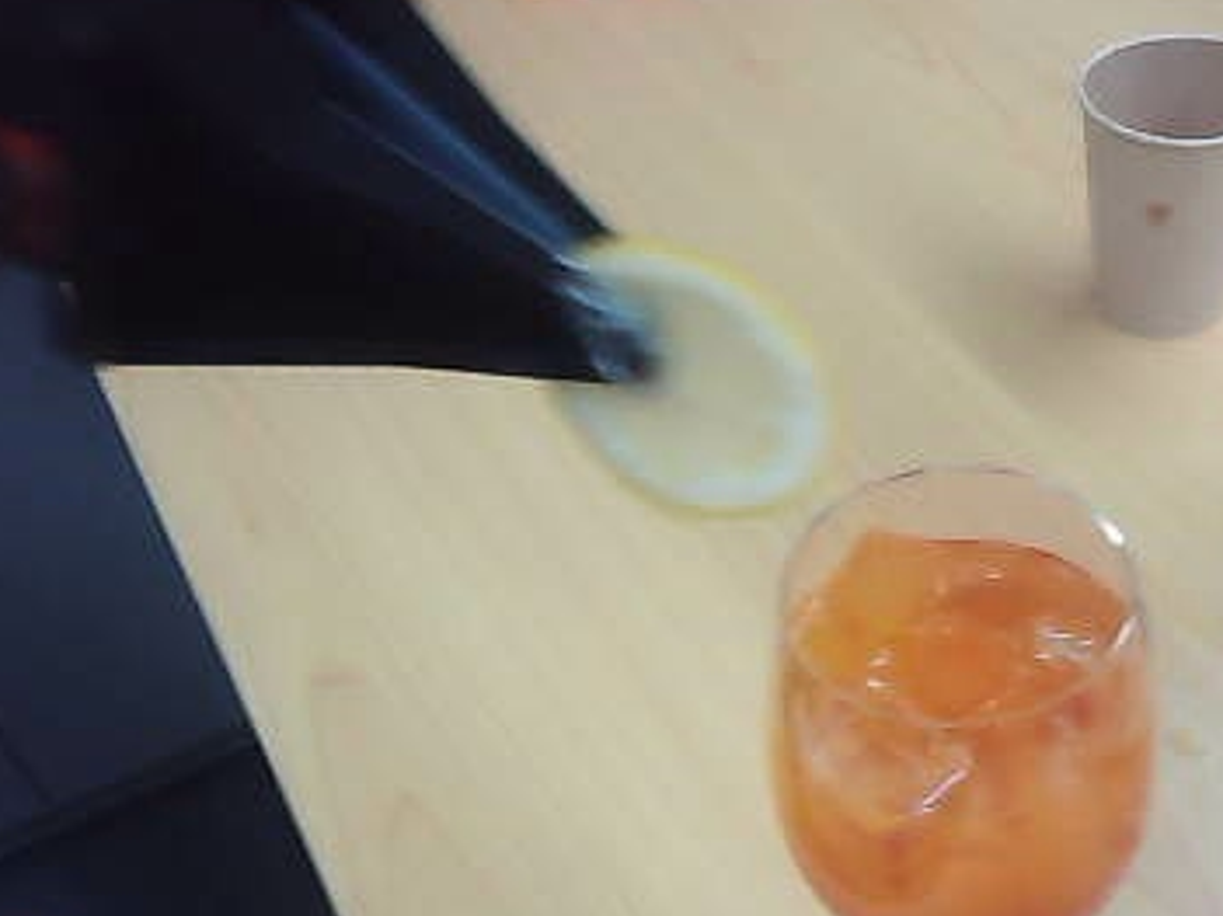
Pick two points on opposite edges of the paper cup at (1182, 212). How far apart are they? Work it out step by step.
Actual size ≈ 11.1 cm
Endpoints: (1182, 36), (1182, 336)
Size in pixels = 336 - 36 = 300 px
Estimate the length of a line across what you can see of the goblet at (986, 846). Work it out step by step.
Actual size ≈ 6.4 cm
Endpoints: (792, 846), (1134, 846)
Size in pixels = 1134 - 792 = 342 px
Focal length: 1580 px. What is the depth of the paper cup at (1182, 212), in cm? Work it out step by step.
Depth = focal length * actual size / size in pixels = 1580 * 11.1 / 300 = 58.5 cm
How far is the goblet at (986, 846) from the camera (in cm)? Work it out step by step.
Depth = focal length * actual size / size in pixels = 1580 * 6.4 / 342 = 29.6 cm
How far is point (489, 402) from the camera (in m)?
0.648
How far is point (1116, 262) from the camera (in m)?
0.612
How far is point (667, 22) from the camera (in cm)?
83.8
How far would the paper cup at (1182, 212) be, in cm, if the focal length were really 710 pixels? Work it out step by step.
Depth = focal length * actual size / size in pixels = 710 * 11.1 / 300 = 26.3 cm
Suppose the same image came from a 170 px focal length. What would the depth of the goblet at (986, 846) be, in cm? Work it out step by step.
Depth = focal length * actual size / size in pixels = 170 * 6.4 / 342 = 3.2 cm
